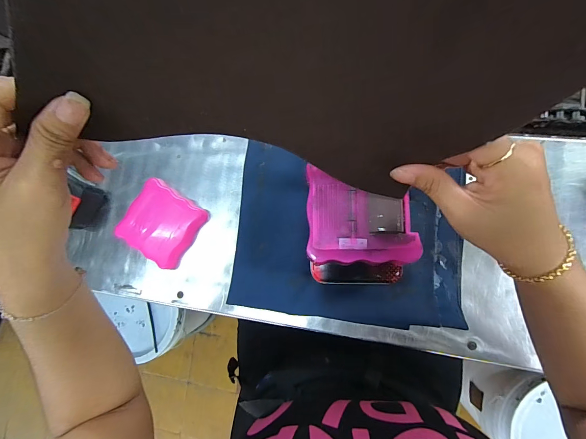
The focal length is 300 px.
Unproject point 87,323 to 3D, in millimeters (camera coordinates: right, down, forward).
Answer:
(-166, 84, 230)

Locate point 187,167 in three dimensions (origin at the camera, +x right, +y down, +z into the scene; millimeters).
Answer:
(-165, -81, 462)

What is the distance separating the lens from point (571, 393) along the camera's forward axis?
0.267 meters

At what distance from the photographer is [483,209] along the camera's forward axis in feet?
0.652

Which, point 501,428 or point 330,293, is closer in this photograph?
point 330,293

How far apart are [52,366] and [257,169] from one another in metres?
0.313

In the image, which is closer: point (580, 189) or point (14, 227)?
point (14, 227)

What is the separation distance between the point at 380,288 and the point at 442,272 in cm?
8.7

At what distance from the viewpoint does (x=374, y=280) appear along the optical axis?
322 mm

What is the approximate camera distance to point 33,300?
0.186 meters

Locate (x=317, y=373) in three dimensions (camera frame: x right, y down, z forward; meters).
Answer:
(0.035, 0.226, 0.432)

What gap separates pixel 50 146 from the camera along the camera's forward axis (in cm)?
16.0

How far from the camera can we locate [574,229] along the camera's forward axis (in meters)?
0.396

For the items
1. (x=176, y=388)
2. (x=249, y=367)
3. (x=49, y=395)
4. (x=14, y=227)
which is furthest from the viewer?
(x=176, y=388)

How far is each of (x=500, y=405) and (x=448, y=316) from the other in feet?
1.973

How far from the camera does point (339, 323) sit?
0.408 meters

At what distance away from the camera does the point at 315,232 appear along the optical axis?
29.8 centimetres

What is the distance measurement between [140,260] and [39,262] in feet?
0.966

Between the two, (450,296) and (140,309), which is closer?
(450,296)

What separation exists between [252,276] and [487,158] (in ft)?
1.006

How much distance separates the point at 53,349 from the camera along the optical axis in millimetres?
216

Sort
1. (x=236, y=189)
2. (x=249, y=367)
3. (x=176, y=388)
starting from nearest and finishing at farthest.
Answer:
(x=236, y=189)
(x=249, y=367)
(x=176, y=388)

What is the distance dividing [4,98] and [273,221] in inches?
12.10
